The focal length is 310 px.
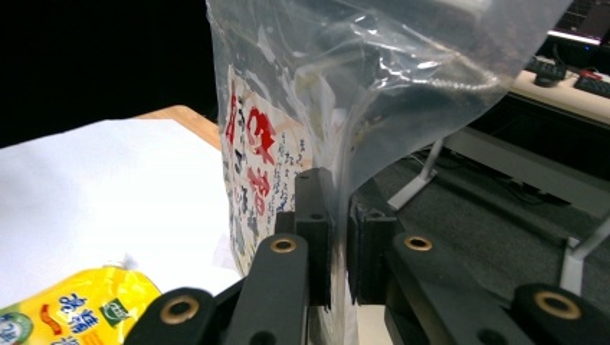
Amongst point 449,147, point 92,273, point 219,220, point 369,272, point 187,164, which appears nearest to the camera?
point 369,272

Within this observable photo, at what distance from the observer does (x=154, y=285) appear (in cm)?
36.4

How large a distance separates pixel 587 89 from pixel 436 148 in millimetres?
663

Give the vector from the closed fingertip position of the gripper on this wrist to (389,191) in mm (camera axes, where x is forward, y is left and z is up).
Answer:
(1574, -447, -98)

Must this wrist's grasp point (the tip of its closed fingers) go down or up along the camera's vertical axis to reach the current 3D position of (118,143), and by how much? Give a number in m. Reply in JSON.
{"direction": "up", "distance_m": 0.061}

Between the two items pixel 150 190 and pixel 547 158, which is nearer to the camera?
pixel 150 190

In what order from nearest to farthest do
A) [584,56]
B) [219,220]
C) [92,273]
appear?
[92,273] → [219,220] → [584,56]

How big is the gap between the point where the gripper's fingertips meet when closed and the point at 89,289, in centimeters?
35.1

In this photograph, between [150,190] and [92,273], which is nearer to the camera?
[92,273]

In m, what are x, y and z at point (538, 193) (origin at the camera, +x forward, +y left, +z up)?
(1.780, -1.344, -0.120)

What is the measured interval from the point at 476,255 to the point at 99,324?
4.795 ft

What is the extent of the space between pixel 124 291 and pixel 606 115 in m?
1.196

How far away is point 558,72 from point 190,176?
4.225 ft

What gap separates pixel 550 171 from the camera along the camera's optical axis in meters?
1.379

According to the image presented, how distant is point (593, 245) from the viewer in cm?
133.6

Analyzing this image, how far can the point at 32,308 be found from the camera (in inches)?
12.30

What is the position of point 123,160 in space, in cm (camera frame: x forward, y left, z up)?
(53.8, 31.4, 2.1)

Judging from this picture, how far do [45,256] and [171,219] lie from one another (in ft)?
0.483

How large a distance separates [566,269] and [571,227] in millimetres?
418

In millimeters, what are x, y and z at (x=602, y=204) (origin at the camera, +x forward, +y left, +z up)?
(1309, -1252, -136)

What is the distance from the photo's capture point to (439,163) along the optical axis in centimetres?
197.0

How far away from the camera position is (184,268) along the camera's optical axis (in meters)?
0.391

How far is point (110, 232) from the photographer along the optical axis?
417 mm

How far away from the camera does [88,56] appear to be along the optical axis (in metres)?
1.115

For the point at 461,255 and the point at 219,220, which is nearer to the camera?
the point at 219,220

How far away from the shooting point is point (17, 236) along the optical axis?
0.391 meters

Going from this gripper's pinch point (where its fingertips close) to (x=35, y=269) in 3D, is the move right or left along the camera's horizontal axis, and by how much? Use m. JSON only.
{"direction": "left", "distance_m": 0.321}
